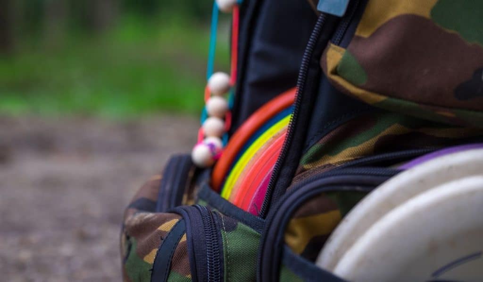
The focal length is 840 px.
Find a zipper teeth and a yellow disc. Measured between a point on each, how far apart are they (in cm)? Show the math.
Zipper teeth: pixel (296, 109), depth: about 58.4 cm
Yellow disc: pixel (251, 154), depth: about 69.1 cm
Offset across the image: about 4.4 cm
Depth offset = 69.1 - 58.4 = 10.7 cm
Straight-line distance = sqrt(offset across the image^2 + depth offset^2) = sqrt(4.4^2 + 10.7^2) = 11.6 cm
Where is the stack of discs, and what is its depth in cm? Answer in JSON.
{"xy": [253, 154], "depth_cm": 68.7}
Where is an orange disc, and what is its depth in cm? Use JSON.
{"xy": [247, 133], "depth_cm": 71.0}
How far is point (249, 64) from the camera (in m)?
0.729
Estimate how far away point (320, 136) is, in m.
0.578
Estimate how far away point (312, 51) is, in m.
0.572
